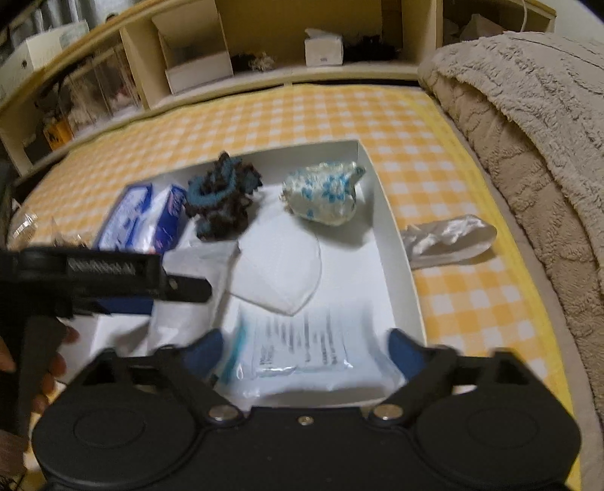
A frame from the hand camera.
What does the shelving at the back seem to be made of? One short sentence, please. It seems to be made of light-coloured wood.
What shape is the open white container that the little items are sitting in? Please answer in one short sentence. It is a shallow, roughly rectangular box with low sides.
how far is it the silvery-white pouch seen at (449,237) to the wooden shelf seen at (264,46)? Roughly 75.5 cm
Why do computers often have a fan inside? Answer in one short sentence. A fan moves air through the computer to carry heat away from its parts.
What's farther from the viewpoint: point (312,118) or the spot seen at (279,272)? Point (312,118)
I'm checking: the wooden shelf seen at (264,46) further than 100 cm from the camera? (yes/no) No
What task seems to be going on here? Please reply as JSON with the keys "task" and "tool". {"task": "picking up or sorting small items in a white box", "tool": "a black gripper"}
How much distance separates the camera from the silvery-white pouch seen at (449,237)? Roughly 25.2 cm
